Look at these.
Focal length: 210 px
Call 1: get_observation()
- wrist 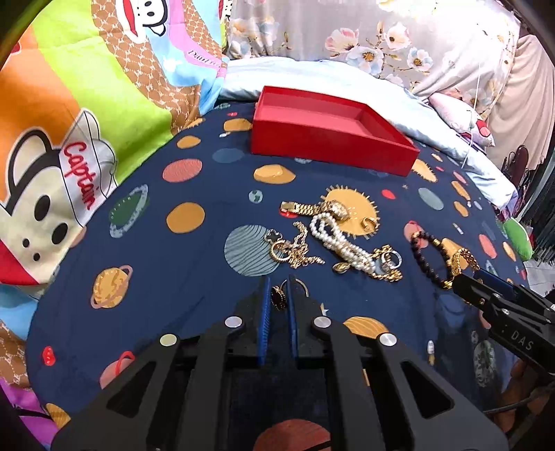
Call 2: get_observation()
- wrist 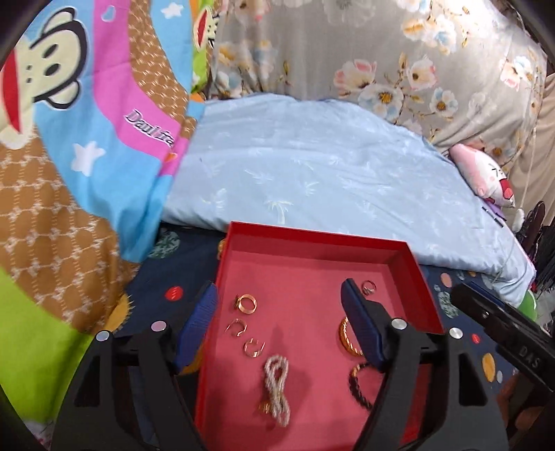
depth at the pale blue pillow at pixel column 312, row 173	38.1 cm
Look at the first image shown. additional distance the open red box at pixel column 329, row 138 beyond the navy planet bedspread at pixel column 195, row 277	10.3 cm
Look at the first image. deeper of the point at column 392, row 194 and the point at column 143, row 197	The point at column 392, row 194
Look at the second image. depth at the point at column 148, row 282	21.2 cm
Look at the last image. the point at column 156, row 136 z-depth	30.1 cm
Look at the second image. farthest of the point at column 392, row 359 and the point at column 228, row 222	The point at column 228, row 222
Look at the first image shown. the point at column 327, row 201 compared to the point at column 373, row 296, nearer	The point at column 373, row 296
